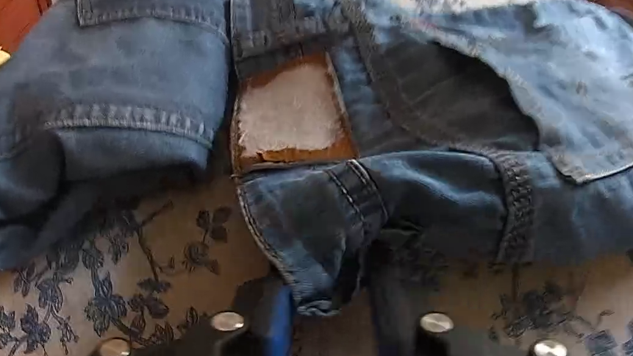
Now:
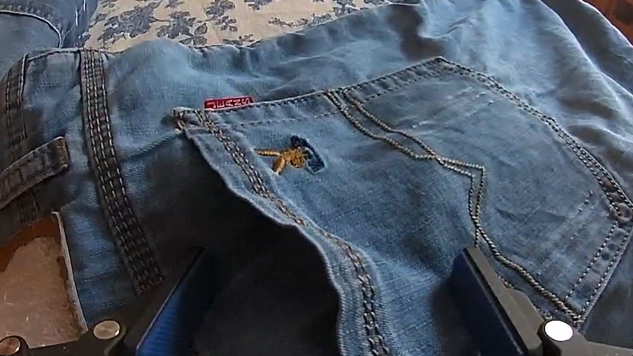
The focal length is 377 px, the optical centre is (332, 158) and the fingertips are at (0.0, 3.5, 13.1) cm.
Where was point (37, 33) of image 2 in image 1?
[212, 45]
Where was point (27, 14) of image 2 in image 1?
[195, 22]
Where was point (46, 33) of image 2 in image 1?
[220, 46]
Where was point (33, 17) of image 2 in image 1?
[204, 25]
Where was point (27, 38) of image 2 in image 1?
[204, 51]
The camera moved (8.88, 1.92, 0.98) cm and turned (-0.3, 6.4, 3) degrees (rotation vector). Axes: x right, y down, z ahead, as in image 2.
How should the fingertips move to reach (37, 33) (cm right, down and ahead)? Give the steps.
Same point in image 1: (212, 45)
Lens distortion: too large to triangulate
Depth ≈ 15.8 cm
Right of the camera ≈ -17.0 cm
Down from the camera ≈ -7.2 cm
Offset = (right, down, depth) - fingertips = (-17.0, -7.2, 15.8) - (0.0, 3.5, 13.1) = (-17.0, -10.7, 2.7) cm
Between the fingers? no
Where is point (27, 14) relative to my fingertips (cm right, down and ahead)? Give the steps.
Same point in image 1: (195, 22)
Lens distortion: too large to triangulate
Depth ≈ 15.5 cm
Right of the camera ≈ -18.1 cm
Down from the camera ≈ -8.5 cm
Offset = (right, down, depth) - fingertips = (-18.1, -8.5, 15.5) - (0.0, 3.5, 13.1) = (-18.1, -12.0, 2.4) cm
Between the fingers? no
